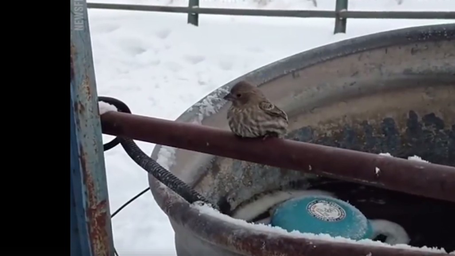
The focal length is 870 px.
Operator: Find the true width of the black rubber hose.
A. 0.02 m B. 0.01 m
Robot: A. 0.02 m
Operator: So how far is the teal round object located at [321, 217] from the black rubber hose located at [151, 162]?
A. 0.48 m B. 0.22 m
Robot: A. 0.48 m
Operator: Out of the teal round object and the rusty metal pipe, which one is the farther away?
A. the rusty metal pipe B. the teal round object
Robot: B. the teal round object
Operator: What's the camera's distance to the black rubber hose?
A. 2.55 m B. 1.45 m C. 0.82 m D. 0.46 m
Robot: B. 1.45 m
